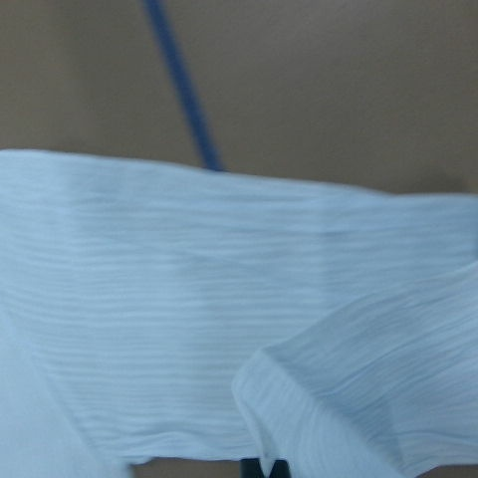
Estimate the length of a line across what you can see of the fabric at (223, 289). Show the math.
Real size: about 16.0 cm
Opposite edges: (223, 173), (223, 458)
Apparent size = 458 - 173 = 285 px
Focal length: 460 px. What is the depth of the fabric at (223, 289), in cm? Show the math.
Depth = focal length * real size / apparent size = 460 * 16.0 / 285 = 25.8 cm
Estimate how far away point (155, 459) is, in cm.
27.2
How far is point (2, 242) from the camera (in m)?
0.280
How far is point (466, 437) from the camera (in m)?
0.228
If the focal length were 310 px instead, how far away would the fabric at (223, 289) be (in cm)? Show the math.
Depth = focal length * real size / apparent size = 310 * 16.0 / 285 = 17.4 cm
